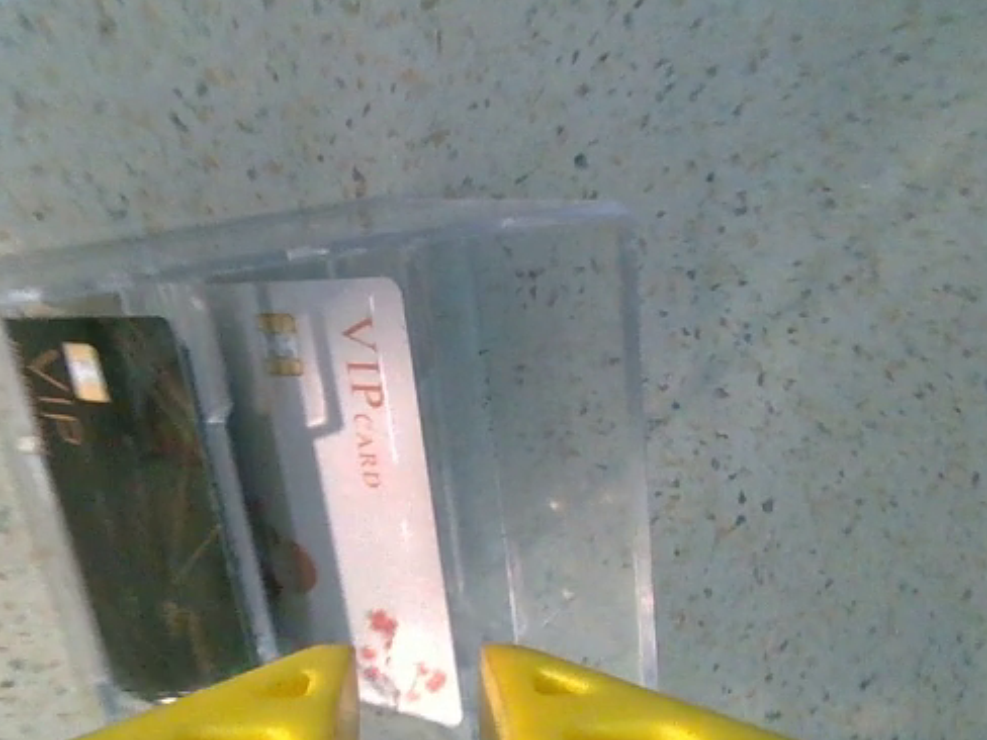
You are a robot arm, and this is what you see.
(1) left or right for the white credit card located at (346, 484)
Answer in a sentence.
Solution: To center on the white credit card located at (346, 484), the arm must translate left.
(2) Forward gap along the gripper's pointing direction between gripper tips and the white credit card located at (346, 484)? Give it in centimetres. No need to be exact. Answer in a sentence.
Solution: Looking down the gripper's axis, the fingertips are behind the white credit card located at (346, 484) by 5 centimetres.
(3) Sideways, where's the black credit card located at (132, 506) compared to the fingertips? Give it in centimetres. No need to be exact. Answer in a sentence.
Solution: The TCP must translate sideways to align with the black credit card located at (132, 506), by 5 centimetres to the left.
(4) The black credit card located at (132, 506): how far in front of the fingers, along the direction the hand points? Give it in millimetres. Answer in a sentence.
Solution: Depth-wise, along the approach, the black credit card located at (132, 506) lies in front of the fingers by 56 millimetres.
